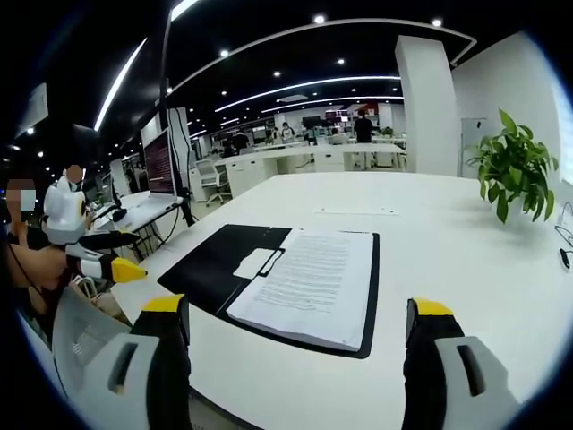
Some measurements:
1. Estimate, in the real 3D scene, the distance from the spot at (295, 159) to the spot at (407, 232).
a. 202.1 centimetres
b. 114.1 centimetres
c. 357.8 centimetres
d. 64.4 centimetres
c
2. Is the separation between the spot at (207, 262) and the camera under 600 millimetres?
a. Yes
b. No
a
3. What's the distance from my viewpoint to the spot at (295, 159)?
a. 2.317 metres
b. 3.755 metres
b
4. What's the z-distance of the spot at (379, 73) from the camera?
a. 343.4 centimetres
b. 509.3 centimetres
a
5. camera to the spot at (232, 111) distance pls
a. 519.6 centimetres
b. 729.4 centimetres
a
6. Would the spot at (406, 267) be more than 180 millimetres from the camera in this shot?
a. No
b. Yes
b
